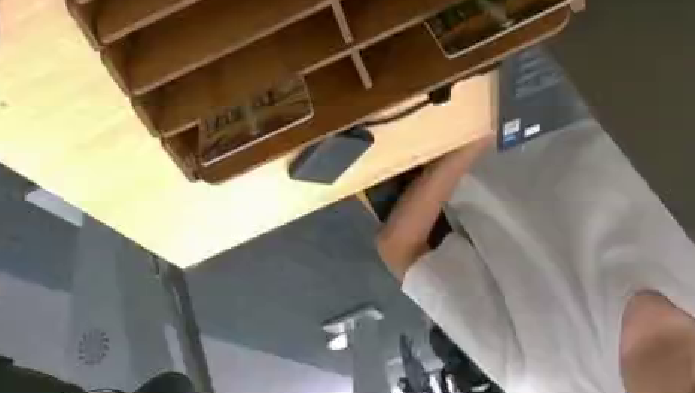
pixel (88,341) vs the printed card located at (255,122), which is further away
Answer:
pixel (88,341)
which of pixel (215,3) and pixel (33,264) does the camera see from farther away
Answer:
pixel (33,264)
What depth would a depth sensor at the camera report for pixel (676,104) (mm)? No need to be exact.
Answer:
~372mm
how far away is pixel (88,341) from the printed card located at (255,122)
[mm] No need to be exact.
Answer:
~1393mm
Let me check the distance from pixel (676,104) to pixel (33,264). [mm] No need to be exact.
Answer:
~2069mm
From the camera, how far is pixel (535,8) (mm)? No need to be exact.
Answer:
~286mm
Identify the one closer to the camera: pixel (535,73) or pixel (246,282).
Answer:
pixel (535,73)
